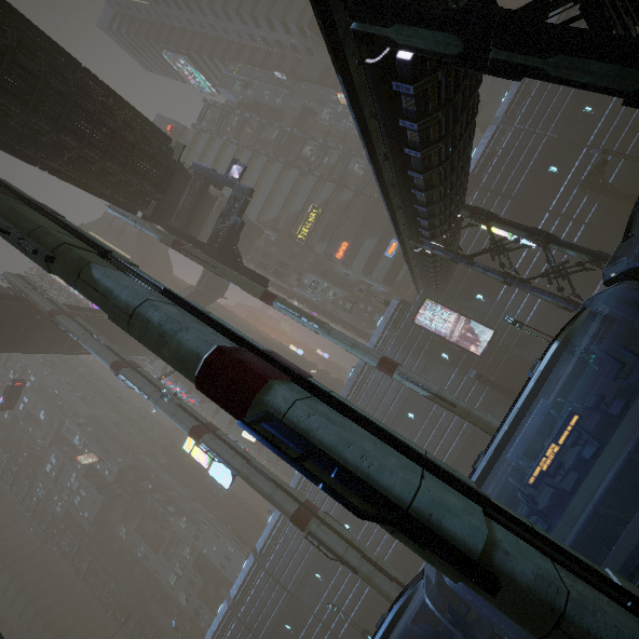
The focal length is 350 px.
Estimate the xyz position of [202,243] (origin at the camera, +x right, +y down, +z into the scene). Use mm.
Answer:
(-9136, -5886, 27029)

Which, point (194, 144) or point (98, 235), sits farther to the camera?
point (98, 235)

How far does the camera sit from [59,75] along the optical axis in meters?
16.8

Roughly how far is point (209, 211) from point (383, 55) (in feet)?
112

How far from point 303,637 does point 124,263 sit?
39487 millimetres

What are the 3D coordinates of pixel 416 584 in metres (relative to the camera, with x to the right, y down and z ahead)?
(2.50, 6.87, 8.77)

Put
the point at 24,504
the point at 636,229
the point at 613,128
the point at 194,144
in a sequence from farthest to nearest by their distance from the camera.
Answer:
the point at 24,504
the point at 194,144
the point at 613,128
the point at 636,229

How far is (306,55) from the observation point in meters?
56.0

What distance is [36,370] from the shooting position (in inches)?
2739

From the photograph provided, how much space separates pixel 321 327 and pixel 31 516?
7492 cm

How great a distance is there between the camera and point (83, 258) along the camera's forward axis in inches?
275

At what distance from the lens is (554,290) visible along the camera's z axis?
94.1ft

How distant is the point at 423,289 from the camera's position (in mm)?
31629

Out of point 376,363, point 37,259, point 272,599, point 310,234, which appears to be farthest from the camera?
point 310,234

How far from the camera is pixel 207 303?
51.1 m

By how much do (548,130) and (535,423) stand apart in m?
31.8

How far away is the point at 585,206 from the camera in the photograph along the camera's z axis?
28.7 metres

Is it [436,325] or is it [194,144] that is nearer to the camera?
[436,325]

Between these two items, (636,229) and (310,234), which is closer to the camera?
(636,229)

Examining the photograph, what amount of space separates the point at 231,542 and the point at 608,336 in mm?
54124

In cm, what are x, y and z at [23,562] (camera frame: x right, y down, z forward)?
(-6022, 4955, 6850)

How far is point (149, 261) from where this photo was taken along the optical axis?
6804 cm

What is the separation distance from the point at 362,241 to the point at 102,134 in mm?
31488
